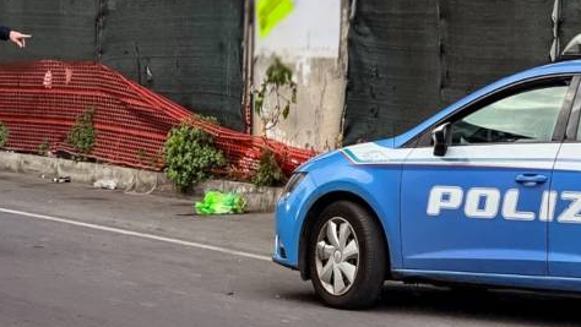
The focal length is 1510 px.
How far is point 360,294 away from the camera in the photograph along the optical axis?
9144 mm

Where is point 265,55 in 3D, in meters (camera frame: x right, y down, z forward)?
(-0.27, -1.15, 16.04)

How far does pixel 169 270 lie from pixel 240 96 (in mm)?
5550

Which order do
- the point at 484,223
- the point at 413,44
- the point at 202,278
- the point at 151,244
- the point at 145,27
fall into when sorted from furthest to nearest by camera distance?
the point at 145,27 → the point at 413,44 → the point at 151,244 → the point at 202,278 → the point at 484,223

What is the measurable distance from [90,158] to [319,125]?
3.32 m

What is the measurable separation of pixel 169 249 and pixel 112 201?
147 inches

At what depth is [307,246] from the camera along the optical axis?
31.3 ft

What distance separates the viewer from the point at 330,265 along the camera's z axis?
9.35 metres

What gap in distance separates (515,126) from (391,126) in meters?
6.09

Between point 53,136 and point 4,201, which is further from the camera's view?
point 53,136

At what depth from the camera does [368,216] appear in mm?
9195

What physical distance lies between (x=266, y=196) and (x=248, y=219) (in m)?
0.80

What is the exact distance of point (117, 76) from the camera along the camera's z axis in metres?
17.6

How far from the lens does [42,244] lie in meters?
12.2

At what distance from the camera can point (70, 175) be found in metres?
17.7

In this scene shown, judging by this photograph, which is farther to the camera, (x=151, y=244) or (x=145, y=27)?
(x=145, y=27)

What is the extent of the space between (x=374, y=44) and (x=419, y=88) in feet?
2.75

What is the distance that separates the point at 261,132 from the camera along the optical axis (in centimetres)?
1609

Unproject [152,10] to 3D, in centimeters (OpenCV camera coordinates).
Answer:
(-160, -177, 1742)

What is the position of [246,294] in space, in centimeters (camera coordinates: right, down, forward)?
(-28, 86, 986)

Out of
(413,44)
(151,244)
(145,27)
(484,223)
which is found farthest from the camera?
(145,27)

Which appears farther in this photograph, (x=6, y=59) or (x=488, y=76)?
(x=6, y=59)

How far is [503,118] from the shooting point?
8857mm
